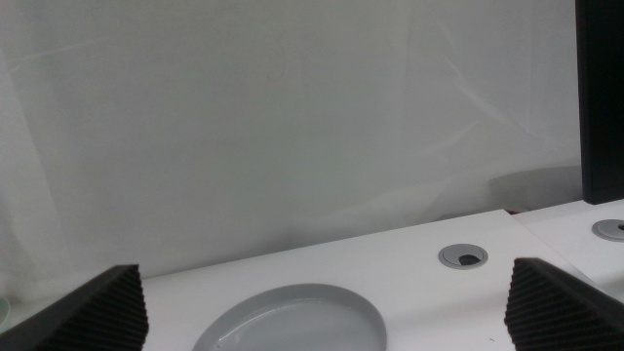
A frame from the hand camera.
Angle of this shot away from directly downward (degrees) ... 73
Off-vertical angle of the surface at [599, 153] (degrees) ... 1
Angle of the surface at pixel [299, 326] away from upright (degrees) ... 88
